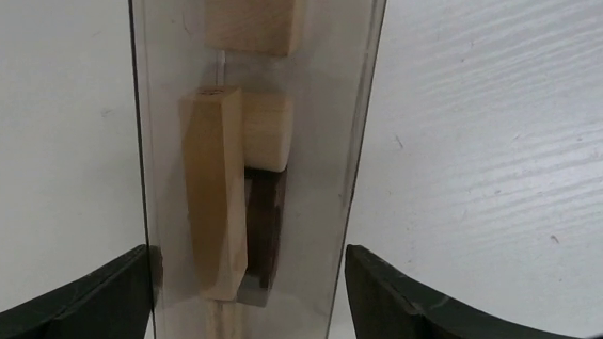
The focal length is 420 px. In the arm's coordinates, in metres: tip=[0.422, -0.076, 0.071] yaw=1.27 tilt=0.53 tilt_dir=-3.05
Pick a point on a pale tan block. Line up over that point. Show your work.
Pale tan block: pixel (212, 111)
Where the gripper would land: (271, 209)
Error right in the image ≈ -0.008 m
Error up in the image ≈ 0.052 m
Image right, in the arm's axes = (cos(yaw), sin(yaw)) = (cos(1.27), sin(1.27)) = (0.296, 0.955)
Image up, in the arm's axes = (-sin(yaw), cos(yaw)) = (-0.955, 0.296)
Move = error right × image right + error up × image up = -0.008 × (0.296, 0.955) + 0.052 × (-0.955, 0.296) = (-0.052, 0.008) m
Target = tip + move = (0.422, -0.076) + (-0.052, 0.008) = (0.370, -0.068) m
Distance to move = √((-0.052)² + 0.008²) = 0.053 m
Lined up to begin with (within 0.02 m)? 0.053 ≥ 0.02, so no
